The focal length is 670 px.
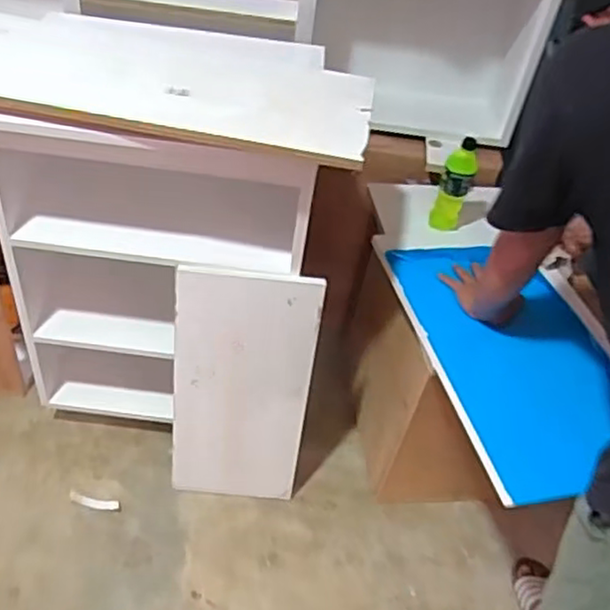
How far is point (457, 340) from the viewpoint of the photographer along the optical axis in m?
1.253

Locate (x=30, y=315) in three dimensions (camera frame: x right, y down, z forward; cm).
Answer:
(-60.6, 2.2, 144.4)

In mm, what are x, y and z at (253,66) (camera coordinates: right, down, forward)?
(-98, -447, 1243)

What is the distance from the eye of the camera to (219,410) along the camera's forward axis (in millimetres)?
1460

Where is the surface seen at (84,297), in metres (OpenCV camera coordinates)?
(-0.513, -0.018, 1.528)

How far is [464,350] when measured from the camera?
4.076 ft

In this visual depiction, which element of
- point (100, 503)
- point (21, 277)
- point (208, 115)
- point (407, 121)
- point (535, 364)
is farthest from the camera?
point (407, 121)

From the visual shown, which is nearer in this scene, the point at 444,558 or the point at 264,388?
the point at 264,388

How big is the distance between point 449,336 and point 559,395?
0.217 meters

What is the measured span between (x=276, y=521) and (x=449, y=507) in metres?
0.463

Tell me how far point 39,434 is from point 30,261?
20.27 inches

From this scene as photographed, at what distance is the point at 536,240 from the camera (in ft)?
3.473

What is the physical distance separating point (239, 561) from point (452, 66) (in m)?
1.320

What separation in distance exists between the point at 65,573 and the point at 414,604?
2.569ft

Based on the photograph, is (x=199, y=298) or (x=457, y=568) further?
(x=457, y=568)

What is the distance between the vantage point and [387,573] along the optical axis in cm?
155.4

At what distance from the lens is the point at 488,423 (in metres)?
1.142

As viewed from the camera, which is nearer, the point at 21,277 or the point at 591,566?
the point at 591,566

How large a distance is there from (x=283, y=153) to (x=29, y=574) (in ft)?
3.558

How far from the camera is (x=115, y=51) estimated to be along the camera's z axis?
1233mm

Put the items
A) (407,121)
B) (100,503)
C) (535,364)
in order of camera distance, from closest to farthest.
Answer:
(535,364) < (100,503) < (407,121)

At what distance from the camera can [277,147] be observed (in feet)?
3.559

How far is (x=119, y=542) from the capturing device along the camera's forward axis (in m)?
1.512
